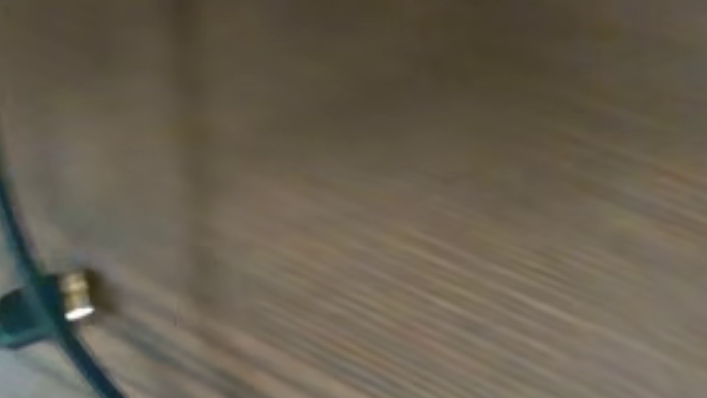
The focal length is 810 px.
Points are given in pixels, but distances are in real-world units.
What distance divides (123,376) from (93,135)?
0.225 feet

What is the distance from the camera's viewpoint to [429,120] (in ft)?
0.682

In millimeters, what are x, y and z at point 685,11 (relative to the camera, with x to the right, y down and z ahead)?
(75, -42, 202)

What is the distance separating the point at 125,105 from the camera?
224 mm

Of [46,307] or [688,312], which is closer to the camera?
[688,312]

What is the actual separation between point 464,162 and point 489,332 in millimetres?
42

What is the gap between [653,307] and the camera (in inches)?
7.57

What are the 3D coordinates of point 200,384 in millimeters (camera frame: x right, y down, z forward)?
(-41, 49, 208)

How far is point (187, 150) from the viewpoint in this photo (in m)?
0.218

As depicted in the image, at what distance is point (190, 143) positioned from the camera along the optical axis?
0.219 m

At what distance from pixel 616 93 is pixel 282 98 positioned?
0.081m

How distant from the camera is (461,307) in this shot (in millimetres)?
199

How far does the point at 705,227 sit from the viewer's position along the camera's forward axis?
19.3 centimetres

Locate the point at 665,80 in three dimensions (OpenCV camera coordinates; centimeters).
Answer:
(7.0, -2.6, 20.0)

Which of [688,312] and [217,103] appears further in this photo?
[217,103]

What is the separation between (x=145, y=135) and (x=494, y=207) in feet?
0.311

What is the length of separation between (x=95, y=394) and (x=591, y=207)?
13.7 cm

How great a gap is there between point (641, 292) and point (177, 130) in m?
0.123

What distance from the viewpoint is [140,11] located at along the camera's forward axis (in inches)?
8.93

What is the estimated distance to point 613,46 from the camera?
0.666ft

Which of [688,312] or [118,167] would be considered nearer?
[688,312]
